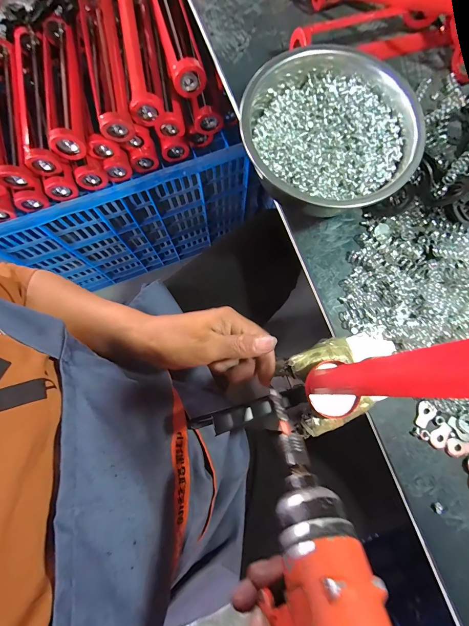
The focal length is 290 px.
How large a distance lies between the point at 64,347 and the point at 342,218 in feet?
1.100

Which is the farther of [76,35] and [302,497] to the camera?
[76,35]

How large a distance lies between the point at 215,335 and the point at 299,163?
220 millimetres

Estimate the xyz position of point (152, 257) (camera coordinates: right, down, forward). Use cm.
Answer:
(-25.4, -17.2, 89.2)

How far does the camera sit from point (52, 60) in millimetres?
547

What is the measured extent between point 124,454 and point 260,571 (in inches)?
4.81

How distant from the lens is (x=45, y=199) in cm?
54.4

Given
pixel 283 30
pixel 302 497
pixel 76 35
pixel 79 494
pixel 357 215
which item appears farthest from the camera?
pixel 76 35

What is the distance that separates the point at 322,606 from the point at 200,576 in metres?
0.288

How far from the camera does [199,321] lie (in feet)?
0.815

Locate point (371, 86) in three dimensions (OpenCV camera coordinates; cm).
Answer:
(15.5, -25.6, 32.6)

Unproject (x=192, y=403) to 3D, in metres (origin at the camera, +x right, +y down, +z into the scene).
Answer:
(-0.057, 0.121, 0.387)

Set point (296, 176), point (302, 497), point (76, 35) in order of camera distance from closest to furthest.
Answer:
point (302, 497) → point (296, 176) → point (76, 35)

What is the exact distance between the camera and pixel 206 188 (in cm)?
67.6

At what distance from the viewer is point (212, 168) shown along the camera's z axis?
60.1 cm

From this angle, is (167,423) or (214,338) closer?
(214,338)

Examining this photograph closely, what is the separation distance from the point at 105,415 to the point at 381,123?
1.335 ft

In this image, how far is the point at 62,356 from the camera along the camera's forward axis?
0.231 metres

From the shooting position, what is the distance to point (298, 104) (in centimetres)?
33.9

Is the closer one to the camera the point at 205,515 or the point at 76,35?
the point at 205,515

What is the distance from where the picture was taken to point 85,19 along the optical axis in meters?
0.513

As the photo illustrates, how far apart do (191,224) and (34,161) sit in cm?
38.0

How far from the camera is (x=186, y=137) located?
543mm
